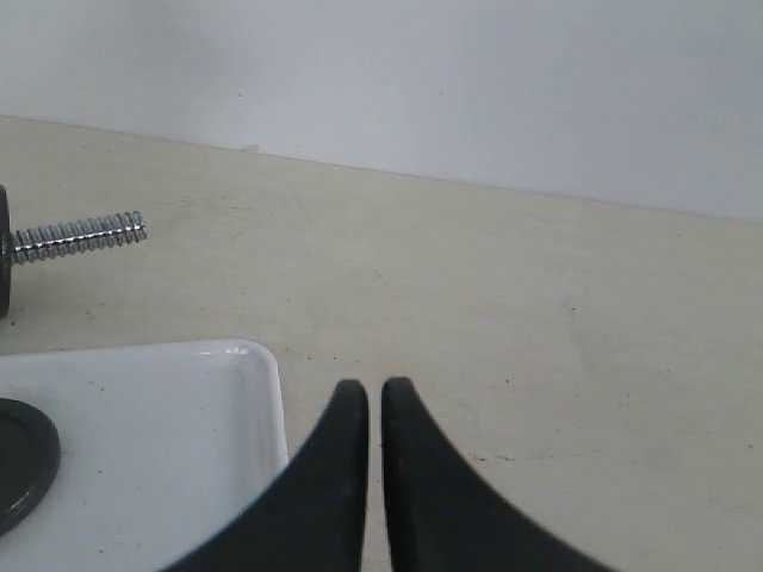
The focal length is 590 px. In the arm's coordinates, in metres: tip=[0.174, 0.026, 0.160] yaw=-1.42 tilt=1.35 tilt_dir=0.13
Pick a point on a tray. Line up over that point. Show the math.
Tray: at (155, 429)
Going straight down, the gripper lands: below the picture
Error right in the picture ≈ -0.109 m
Error up in the picture ≈ 0.150 m
Picture right, in the arm's axes = (cos(yaw), sin(yaw)) = (cos(-1.42), sin(-1.42)) = (0.150, -0.989)
Picture up, in the arm's axes = (-sin(yaw), cos(yaw)) = (0.989, 0.150)
Move = error right * picture right + error up * picture up = -0.109 * (0.150, -0.989) + 0.150 * (0.989, 0.150) = (0.132, 0.130) m
Target = tip + move = (0.174, 0.026) + (0.132, 0.130) = (0.306, 0.156) m
Distance to move = sqrt(0.132^2 + 0.130^2) = 0.185 m
Lined up to begin with (within 0.02 m)? 0.185 >= 0.02, so no
